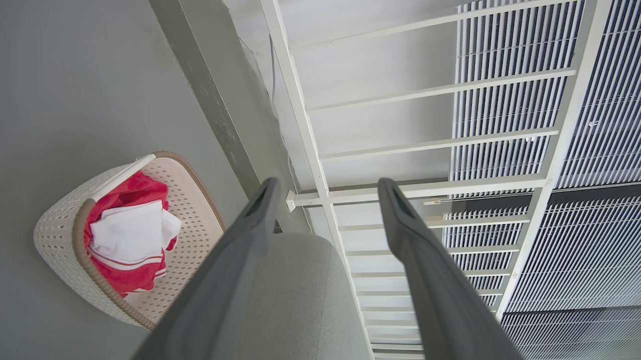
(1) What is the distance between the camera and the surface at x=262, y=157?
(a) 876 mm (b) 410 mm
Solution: a
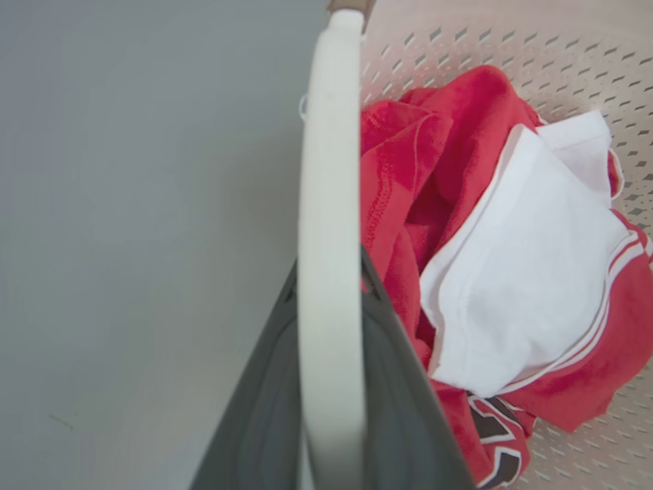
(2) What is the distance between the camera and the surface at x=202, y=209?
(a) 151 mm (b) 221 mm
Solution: b
